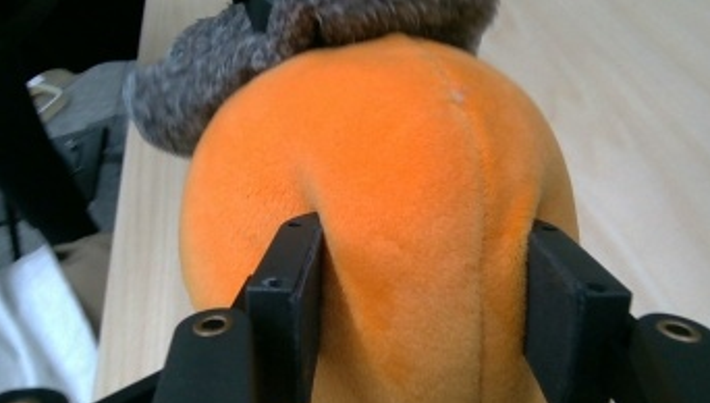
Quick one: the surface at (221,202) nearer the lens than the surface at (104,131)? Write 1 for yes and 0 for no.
1

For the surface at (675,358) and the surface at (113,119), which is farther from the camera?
The surface at (113,119)

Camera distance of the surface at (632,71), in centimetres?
24.8 cm

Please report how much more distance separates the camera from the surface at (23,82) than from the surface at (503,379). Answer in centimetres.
30.0 cm

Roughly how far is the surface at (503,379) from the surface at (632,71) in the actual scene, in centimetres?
23.4 cm

